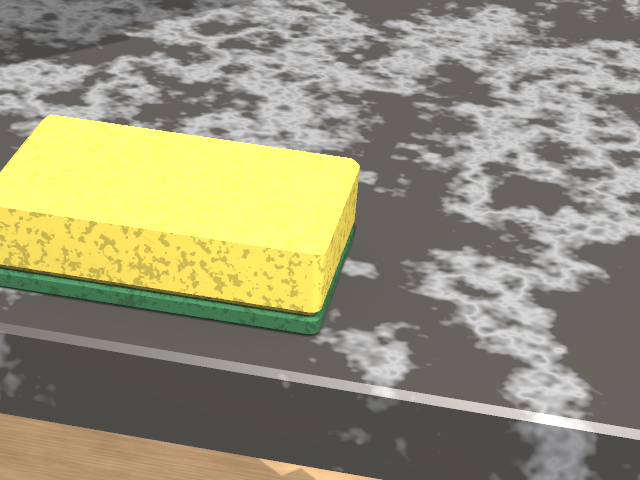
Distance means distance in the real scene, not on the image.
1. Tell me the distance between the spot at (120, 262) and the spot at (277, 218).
5cm.
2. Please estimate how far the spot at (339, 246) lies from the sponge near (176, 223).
5cm.
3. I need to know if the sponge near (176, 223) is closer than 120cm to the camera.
Yes.
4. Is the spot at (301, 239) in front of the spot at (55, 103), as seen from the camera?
Yes.
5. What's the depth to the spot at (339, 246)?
58cm.
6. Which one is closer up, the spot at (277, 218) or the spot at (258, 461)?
The spot at (277, 218).
